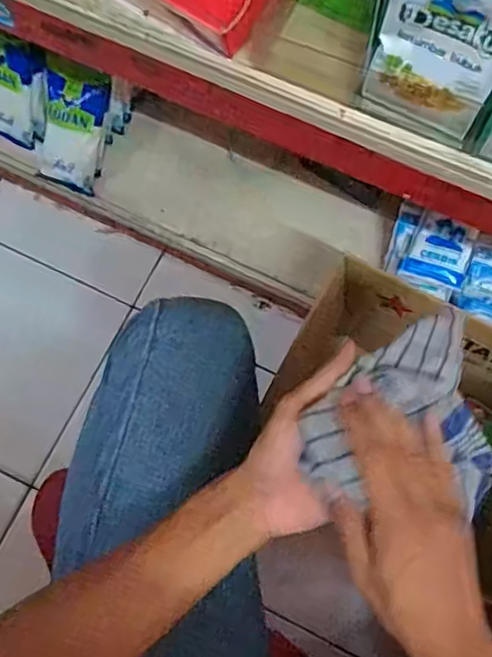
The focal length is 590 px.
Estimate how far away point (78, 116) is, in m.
0.805
